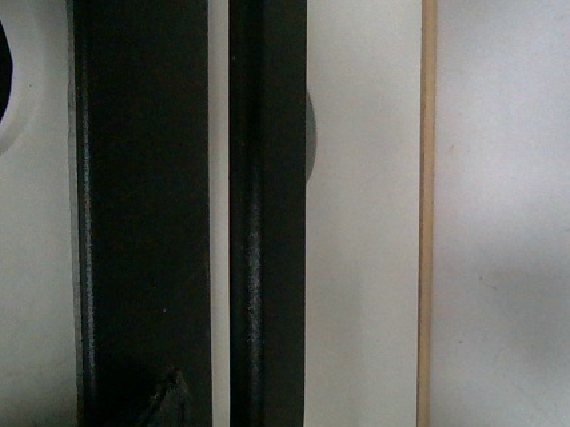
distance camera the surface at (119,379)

It's roughly 9.6 centimeters from the lens.

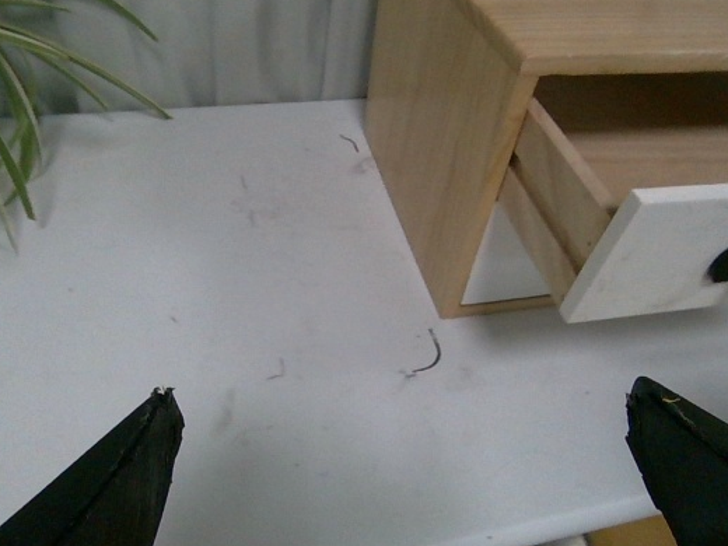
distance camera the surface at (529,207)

It's roughly 30.7 centimeters from the lens.

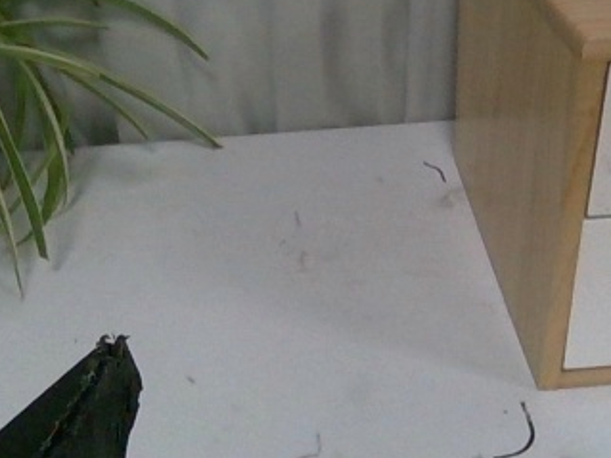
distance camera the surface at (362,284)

It's roughly 51.4 centimeters from the lens.

